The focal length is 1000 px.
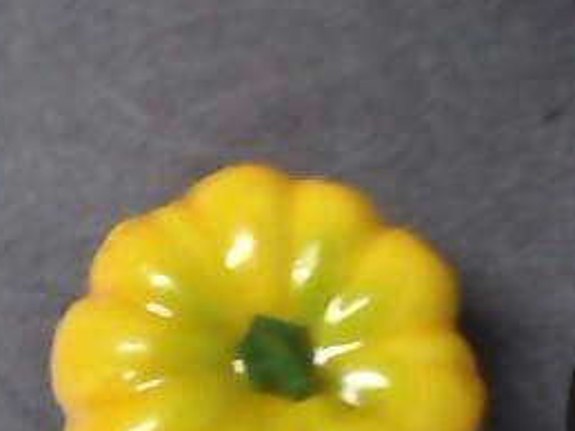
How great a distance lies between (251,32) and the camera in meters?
0.243

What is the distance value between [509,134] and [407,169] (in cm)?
2.6

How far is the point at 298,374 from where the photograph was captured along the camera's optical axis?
0.159 metres

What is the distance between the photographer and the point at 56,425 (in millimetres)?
222

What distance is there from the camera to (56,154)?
23.6 centimetres

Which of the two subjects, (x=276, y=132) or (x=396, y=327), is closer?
(x=396, y=327)

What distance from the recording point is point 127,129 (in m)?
0.237

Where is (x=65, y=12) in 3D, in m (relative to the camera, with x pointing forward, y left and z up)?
(0.244, 0.055, 0.050)

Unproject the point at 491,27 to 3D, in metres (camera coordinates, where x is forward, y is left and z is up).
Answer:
(0.245, -0.050, 0.046)

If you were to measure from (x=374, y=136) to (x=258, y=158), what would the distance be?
28 mm

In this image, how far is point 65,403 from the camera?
0.163m

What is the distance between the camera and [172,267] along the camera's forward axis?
165 millimetres

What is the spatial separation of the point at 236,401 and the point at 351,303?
2.5 cm

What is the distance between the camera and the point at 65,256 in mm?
230

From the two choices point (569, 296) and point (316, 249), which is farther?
point (569, 296)

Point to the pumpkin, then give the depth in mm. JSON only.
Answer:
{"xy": [269, 381], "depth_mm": 159}

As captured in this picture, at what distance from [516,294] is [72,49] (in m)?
0.120
